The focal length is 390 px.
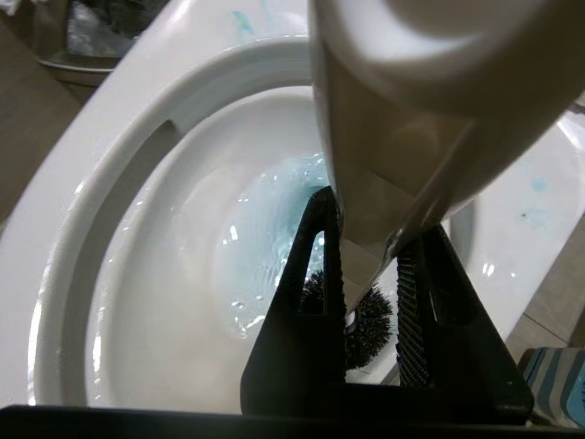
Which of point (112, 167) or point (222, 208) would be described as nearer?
point (112, 167)

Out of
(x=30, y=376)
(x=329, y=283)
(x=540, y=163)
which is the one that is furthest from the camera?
(x=540, y=163)

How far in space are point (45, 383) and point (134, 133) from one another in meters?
0.191

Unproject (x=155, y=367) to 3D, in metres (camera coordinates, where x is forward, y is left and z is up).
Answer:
(0.355, 0.120, -0.130)

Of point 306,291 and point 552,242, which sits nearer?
point 306,291

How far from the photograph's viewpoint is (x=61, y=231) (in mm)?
300

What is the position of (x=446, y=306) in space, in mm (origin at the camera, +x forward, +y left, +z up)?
(82, -34, -19)

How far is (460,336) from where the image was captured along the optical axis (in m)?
0.073

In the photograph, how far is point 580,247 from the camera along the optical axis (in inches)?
27.14

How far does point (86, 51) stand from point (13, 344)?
1.260 feet

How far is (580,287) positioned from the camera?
66.8 centimetres

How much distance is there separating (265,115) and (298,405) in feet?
1.223

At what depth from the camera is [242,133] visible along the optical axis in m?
0.413

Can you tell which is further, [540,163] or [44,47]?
[44,47]

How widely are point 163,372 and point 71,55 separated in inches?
15.36

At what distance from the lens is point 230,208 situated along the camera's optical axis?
440mm

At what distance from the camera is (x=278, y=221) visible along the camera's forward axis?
1.565 feet

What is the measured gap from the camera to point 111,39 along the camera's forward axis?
0.548m

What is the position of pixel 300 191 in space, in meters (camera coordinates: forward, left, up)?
(0.484, -0.010, 0.036)

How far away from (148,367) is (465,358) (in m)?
0.339

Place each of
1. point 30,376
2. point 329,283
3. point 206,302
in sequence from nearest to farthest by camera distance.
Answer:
point 329,283 → point 30,376 → point 206,302

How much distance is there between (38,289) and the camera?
11.33 inches

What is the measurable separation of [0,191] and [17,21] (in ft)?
0.957
